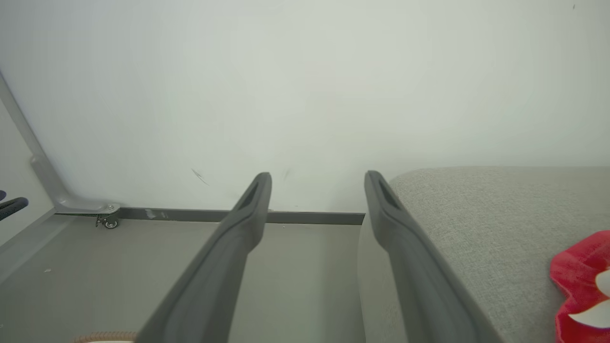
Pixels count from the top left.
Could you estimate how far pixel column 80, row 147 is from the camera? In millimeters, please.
The depth is 680 millimeters.
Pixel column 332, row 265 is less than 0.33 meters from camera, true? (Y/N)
N.
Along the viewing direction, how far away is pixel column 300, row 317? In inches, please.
Approximately 21.1 inches.
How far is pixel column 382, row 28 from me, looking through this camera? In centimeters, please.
About 47.5 centimeters.
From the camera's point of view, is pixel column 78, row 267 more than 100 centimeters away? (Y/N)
N.
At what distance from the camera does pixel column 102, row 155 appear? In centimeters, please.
About 68.9 centimeters.
